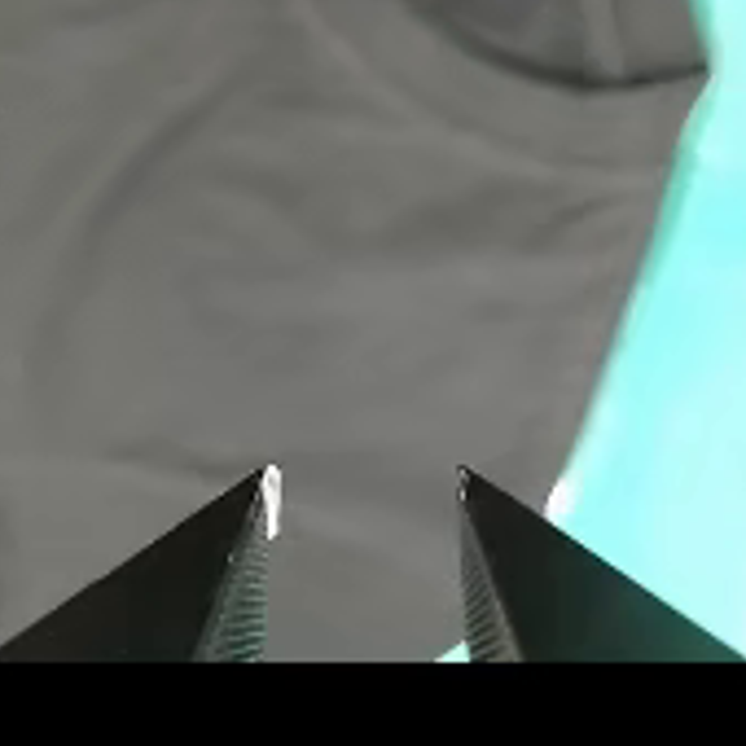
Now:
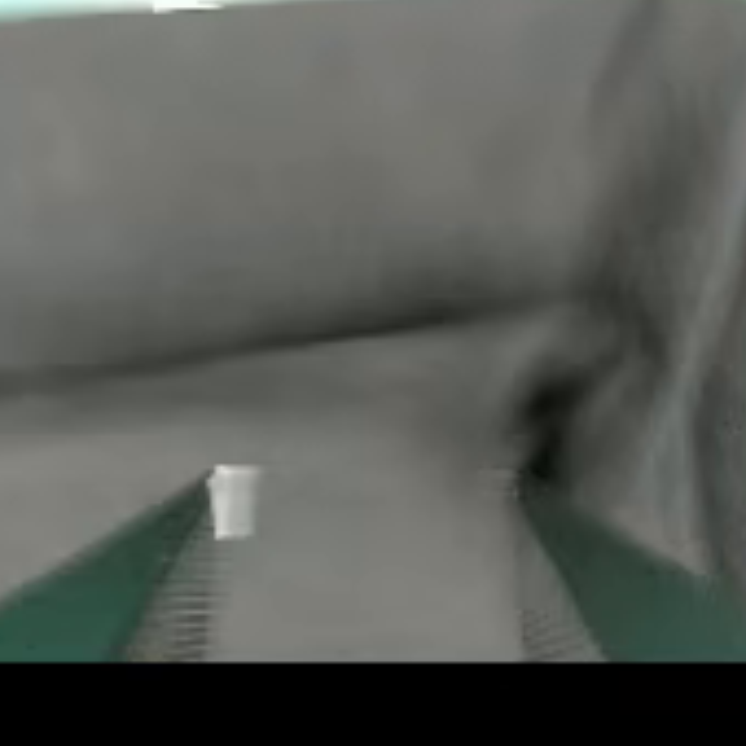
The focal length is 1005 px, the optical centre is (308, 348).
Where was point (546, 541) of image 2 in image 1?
on the gripper
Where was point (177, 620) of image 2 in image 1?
on the gripper
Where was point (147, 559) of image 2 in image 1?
on the gripper
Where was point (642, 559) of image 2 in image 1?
on the gripper
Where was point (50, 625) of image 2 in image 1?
on the gripper
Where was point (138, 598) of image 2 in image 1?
on the gripper
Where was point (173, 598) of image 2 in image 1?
on the gripper
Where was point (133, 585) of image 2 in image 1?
on the gripper
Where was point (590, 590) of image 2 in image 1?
on the gripper
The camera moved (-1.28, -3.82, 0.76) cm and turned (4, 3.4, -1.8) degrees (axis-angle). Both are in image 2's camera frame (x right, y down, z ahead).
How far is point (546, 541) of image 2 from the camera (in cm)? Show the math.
In image 1: it moves with the camera, so can't triangulate
Depth by eye ≈ 14.1 cm
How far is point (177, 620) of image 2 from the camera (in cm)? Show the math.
In image 1: it moves with the camera, so can't triangulate
Depth by eye ≈ 13.6 cm
